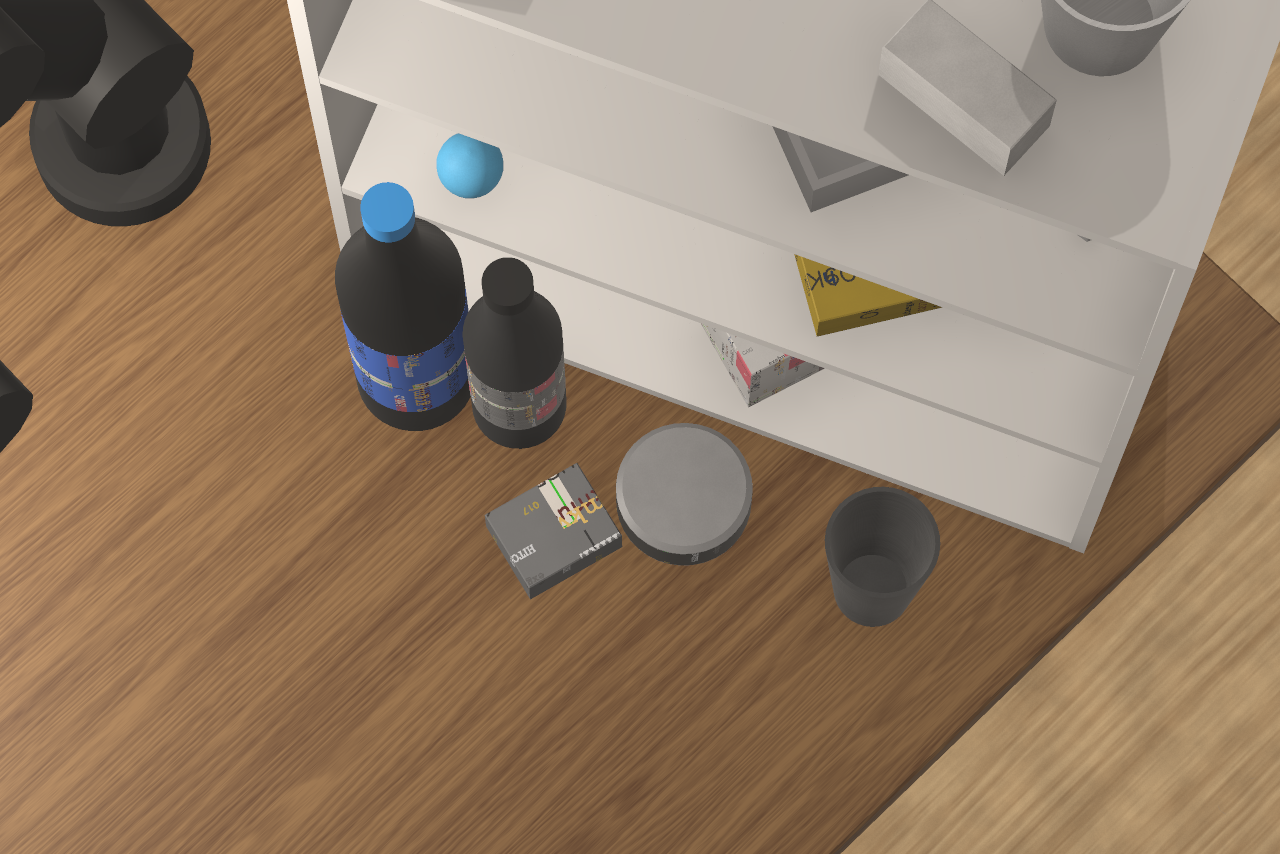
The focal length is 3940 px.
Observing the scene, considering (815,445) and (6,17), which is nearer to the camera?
(6,17)

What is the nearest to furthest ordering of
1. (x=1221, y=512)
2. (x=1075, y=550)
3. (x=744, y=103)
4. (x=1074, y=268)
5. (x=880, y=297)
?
(x=744, y=103), (x=1074, y=268), (x=880, y=297), (x=1075, y=550), (x=1221, y=512)

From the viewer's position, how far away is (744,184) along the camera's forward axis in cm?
216.7

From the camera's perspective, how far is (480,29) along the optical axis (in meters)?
2.194

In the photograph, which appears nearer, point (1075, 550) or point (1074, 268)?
point (1074, 268)

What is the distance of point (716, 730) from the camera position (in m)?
2.437

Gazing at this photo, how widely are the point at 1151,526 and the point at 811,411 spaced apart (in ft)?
0.739

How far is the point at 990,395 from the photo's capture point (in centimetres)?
231.1

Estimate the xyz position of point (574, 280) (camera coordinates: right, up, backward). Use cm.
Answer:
(-4.2, 9.3, -251.5)

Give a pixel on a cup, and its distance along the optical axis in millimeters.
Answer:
[880, 553], 2462 millimeters

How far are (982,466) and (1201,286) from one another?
19.0cm

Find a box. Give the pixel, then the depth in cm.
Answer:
(966,86), 196.0 cm

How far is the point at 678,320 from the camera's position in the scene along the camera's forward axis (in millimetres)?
2506

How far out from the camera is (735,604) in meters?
2.461

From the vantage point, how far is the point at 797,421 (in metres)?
2.486

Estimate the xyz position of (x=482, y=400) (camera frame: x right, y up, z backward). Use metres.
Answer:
(-0.097, 0.016, -2.421)

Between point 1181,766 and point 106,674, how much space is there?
123.0 cm

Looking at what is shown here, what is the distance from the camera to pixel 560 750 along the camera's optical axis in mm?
2433

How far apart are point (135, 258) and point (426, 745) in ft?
1.222
